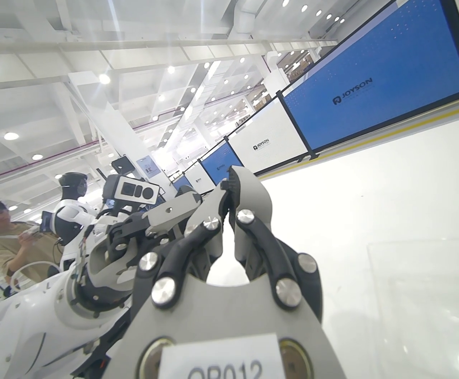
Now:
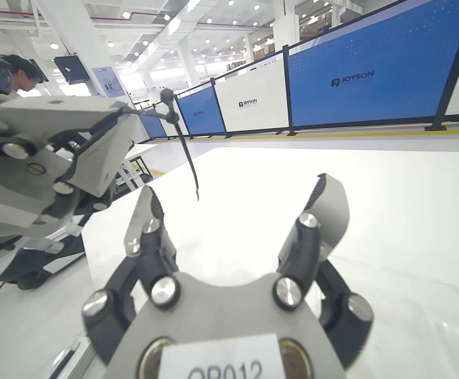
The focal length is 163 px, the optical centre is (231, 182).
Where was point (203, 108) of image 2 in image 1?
[224, 162]
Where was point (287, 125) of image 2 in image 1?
[305, 150]
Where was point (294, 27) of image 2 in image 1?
[282, 77]
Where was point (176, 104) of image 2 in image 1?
[201, 165]
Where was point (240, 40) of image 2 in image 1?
[240, 102]
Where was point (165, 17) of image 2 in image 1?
[181, 109]
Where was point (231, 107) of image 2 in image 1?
[247, 152]
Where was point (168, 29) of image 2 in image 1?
[184, 116]
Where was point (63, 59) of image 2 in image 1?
[116, 161]
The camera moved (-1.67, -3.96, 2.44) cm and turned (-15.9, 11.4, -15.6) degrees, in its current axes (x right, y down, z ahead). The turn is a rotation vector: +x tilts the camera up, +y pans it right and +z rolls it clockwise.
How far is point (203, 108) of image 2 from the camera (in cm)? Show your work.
Same point in image 1: (224, 162)
Lens distortion: small
With the camera's turn undone = (224, 162) rotated by (15.9, -11.4, 15.6) degrees = (202, 106)
Disparity in y = 106 - 108 = -2 px, too small to triangulate
Estimated depth: about 305.9 cm
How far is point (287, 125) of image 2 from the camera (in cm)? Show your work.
Same point in image 1: (305, 150)
Lens distortion: small
With the camera's turn undone = (305, 150) rotated by (15.9, -11.4, 15.6) degrees = (285, 122)
Disparity in y = 122 - 125 = -3 px, too small to triangulate
Estimated depth: about 241.1 cm
